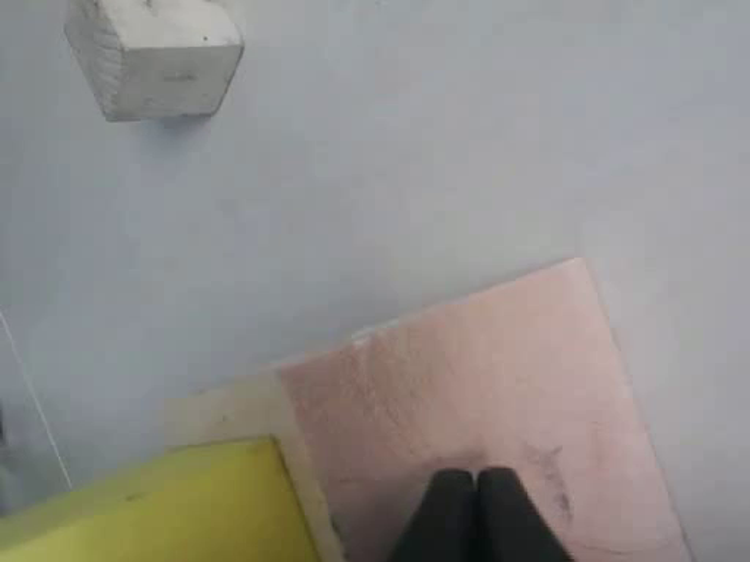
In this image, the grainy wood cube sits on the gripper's left.
